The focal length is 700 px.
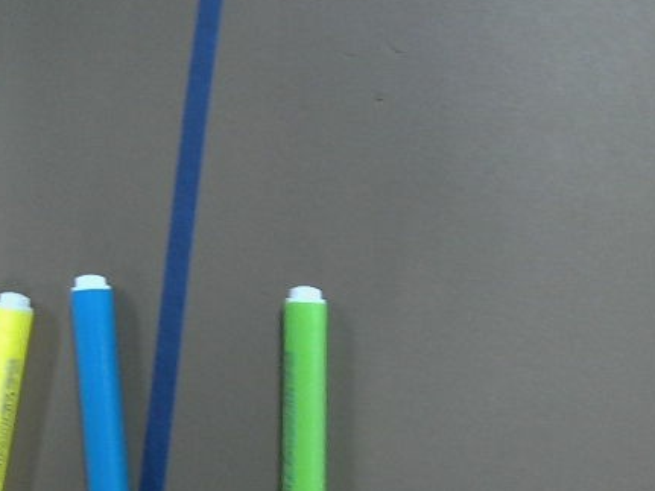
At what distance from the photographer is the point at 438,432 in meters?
0.269

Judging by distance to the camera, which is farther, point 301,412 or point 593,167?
point 593,167

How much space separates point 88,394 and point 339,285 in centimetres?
10.6

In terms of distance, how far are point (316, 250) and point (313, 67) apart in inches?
2.97

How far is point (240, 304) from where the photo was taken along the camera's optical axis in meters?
0.278

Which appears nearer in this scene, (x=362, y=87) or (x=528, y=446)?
(x=528, y=446)

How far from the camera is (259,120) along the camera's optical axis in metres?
0.288

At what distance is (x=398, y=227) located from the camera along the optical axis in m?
0.280

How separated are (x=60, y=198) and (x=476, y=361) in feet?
0.593

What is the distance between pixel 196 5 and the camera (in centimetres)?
29.6

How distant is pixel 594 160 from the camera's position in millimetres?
281

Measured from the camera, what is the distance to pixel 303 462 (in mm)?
257

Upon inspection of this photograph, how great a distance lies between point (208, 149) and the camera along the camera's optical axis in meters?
0.288

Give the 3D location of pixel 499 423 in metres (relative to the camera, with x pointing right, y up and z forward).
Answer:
(0.066, -0.068, 0.269)

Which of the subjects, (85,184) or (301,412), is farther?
(85,184)

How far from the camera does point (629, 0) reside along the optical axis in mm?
289

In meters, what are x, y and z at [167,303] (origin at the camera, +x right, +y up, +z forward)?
(-0.064, -0.023, 0.279)

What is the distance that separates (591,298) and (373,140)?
0.105 metres

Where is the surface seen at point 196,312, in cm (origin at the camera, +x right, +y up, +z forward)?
(-5.2, -2.7, 27.9)

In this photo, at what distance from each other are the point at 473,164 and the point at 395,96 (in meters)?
0.042

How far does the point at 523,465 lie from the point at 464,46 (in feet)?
0.548
